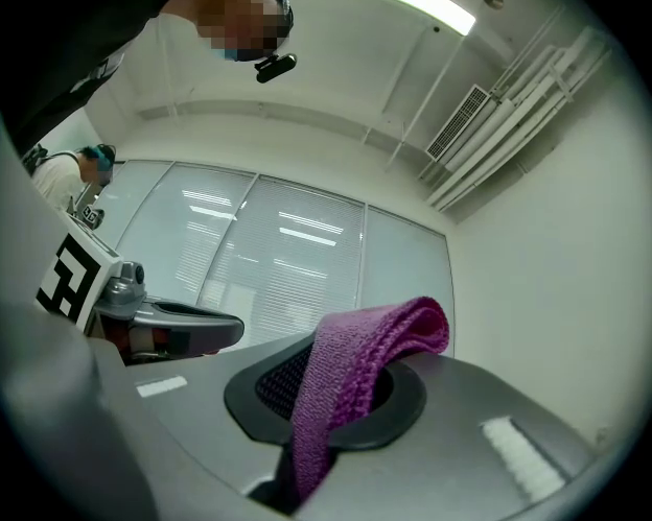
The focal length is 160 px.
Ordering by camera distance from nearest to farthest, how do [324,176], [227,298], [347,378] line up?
[347,378] < [227,298] < [324,176]

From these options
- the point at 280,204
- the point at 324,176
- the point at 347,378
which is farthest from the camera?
the point at 324,176

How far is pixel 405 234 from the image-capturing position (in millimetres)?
1458

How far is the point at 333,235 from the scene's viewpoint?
1.27m

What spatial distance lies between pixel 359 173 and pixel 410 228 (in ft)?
2.62

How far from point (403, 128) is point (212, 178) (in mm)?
2203

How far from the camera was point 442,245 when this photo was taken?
153.8 centimetres

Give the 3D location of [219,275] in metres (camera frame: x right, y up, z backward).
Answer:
(-0.739, -0.106, -0.980)

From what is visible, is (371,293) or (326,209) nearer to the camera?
(371,293)

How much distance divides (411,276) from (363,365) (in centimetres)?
146.0

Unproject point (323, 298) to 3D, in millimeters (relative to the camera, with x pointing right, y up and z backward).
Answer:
(-18, -264, -1090)

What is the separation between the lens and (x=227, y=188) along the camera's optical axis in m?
1.19

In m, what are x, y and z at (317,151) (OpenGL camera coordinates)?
(-0.100, 1.213, -1.544)

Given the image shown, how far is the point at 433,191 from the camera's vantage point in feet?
5.86

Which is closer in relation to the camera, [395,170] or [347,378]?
[347,378]

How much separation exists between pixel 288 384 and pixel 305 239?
1165 millimetres

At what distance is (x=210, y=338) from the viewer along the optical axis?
102 millimetres

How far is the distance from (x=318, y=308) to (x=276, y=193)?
3.336 feet

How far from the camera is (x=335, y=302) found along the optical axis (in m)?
1.10

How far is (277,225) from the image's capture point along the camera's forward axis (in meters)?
1.19

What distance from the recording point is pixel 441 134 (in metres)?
1.11

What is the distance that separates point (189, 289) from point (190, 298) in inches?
2.35

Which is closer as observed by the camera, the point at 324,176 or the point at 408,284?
the point at 408,284
